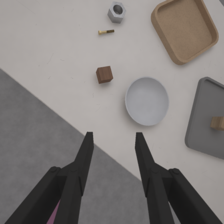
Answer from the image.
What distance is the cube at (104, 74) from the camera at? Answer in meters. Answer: I'd estimate 0.291 meters.
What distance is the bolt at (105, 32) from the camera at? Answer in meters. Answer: I'd estimate 0.320 meters.
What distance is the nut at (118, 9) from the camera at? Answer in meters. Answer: I'd estimate 0.329 meters.
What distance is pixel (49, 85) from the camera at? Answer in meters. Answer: I'd estimate 0.287 meters.
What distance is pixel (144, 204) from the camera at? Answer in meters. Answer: I'd estimate 1.097 meters.
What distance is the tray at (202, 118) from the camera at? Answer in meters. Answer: I'd estimate 0.394 meters.
